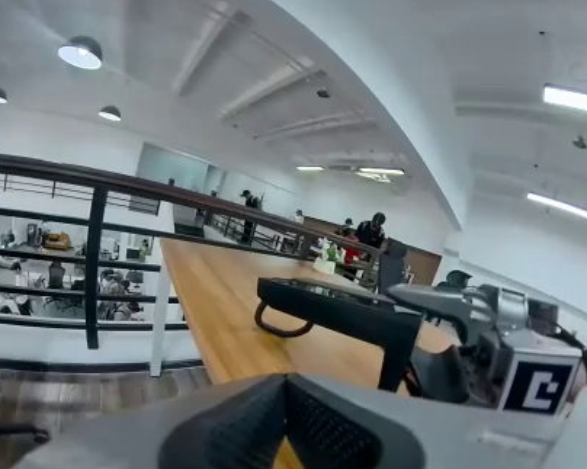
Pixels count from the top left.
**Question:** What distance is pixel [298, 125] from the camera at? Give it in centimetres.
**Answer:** about 494.3cm

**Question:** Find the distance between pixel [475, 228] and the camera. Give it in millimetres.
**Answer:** about 4396mm

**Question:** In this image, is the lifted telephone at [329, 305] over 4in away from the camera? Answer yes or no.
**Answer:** yes

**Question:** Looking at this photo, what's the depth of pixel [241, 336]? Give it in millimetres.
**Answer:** about 383mm

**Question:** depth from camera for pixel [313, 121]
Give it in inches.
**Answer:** about 183.0in

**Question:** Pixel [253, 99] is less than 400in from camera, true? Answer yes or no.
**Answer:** yes

